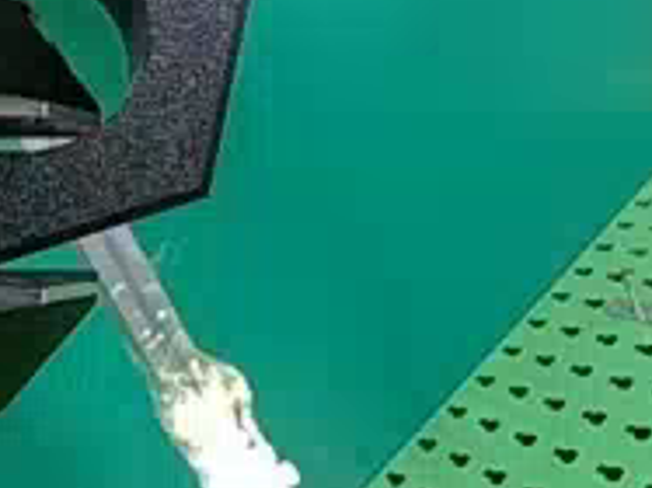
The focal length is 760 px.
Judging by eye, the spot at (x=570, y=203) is 36.5 inches from the camera.
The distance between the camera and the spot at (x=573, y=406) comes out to 29.1 inches.
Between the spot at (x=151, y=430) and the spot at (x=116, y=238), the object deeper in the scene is the spot at (x=151, y=430).
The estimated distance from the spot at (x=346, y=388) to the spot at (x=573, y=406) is 8.9 inches.
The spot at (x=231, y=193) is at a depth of 27.0 inches.
